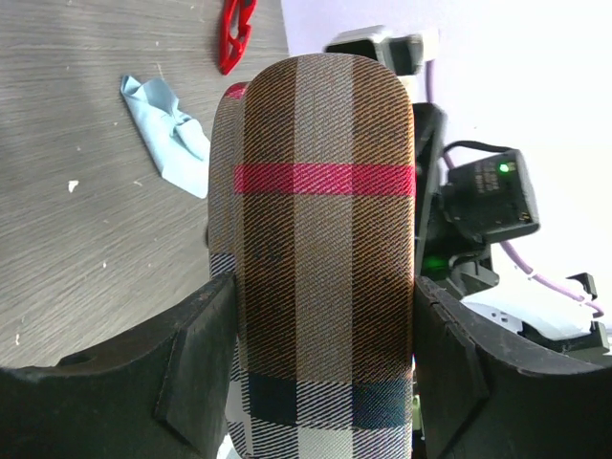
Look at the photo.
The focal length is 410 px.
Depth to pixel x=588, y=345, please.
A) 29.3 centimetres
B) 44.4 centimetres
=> B
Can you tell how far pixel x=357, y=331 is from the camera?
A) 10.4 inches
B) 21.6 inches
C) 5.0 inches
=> C
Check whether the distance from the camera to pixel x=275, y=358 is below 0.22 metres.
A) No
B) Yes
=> B
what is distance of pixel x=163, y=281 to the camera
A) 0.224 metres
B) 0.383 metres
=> B
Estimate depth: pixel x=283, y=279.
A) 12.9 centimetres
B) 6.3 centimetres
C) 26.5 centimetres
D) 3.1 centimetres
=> A
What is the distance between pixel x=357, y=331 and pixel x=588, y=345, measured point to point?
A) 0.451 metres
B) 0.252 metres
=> A
